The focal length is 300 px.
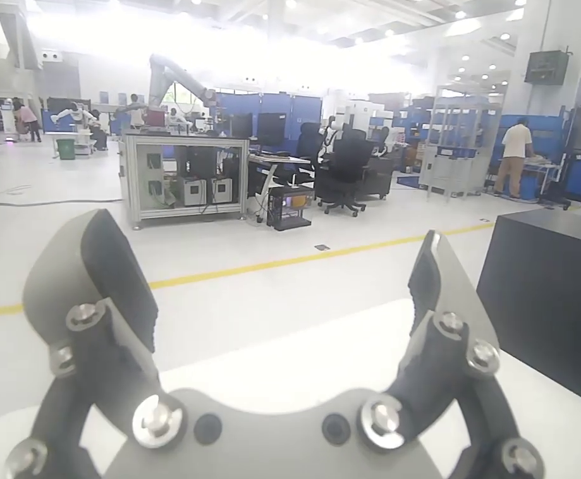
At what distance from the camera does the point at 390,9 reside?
680.3 cm

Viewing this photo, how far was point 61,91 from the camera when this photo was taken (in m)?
6.05

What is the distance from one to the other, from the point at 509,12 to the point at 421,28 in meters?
1.90

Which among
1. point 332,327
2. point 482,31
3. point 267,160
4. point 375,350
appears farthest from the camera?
point 482,31

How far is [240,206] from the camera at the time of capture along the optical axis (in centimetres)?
381.0

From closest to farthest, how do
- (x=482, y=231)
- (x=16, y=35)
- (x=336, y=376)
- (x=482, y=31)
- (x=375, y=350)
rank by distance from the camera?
1. (x=336, y=376)
2. (x=375, y=350)
3. (x=482, y=231)
4. (x=16, y=35)
5. (x=482, y=31)

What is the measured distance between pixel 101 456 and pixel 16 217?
3796mm

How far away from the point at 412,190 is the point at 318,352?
632.2cm

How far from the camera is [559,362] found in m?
0.85

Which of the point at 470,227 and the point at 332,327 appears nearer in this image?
the point at 332,327

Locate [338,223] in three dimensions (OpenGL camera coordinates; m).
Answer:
(0.617, 0.210, -3.917)

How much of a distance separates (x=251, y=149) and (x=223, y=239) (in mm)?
1400

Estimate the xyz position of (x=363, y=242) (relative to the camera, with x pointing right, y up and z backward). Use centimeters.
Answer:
(77.6, -3.5, -327.2)

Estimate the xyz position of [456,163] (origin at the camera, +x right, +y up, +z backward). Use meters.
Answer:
(3.091, 1.411, -5.584)

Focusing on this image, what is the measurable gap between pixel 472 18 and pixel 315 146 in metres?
5.82

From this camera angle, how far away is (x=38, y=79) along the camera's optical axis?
584.5cm

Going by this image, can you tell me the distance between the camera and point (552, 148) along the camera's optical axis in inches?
218.51

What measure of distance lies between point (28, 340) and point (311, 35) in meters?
8.38

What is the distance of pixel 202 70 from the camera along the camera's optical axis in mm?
6599

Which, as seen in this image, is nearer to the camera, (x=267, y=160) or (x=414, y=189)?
(x=267, y=160)

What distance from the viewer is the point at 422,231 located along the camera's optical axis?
379.1cm

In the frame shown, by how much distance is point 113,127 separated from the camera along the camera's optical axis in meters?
6.36

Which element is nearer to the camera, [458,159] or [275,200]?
[275,200]
